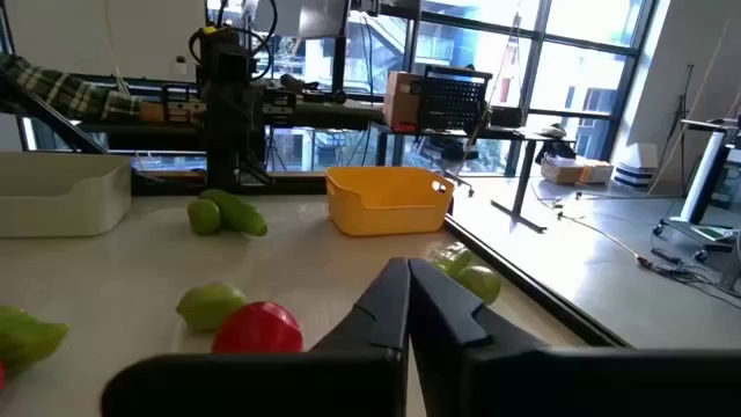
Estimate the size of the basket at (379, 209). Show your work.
Real span: about 19.4 cm
Edge pixels: (329, 201), (449, 201)
Apparent span = 449 - 329 = 120 px
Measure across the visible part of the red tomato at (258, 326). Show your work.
Real span: about 5.9 cm
Edge pixels: (220, 328), (297, 326)
Apparent span = sqrt((297 - 220)^2 + (328 - 326)^2) = 77 px
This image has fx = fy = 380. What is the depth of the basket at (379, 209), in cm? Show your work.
Depth = focal length * real span / apparent span = 380 * 19.4 / 120 = 61.4 cm
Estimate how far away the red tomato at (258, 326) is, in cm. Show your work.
Depth = focal length * real span / apparent span = 380 * 5.9 / 77 = 29.1 cm
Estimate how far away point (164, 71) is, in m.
3.040
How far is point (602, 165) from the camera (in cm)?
488.5
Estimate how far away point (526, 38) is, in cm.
423.5
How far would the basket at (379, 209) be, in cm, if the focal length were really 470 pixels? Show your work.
Depth = focal length * real span / apparent span = 470 * 19.4 / 120 = 76.0 cm
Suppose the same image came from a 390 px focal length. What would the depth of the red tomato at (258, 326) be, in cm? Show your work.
Depth = focal length * real span / apparent span = 390 * 5.9 / 77 = 29.9 cm
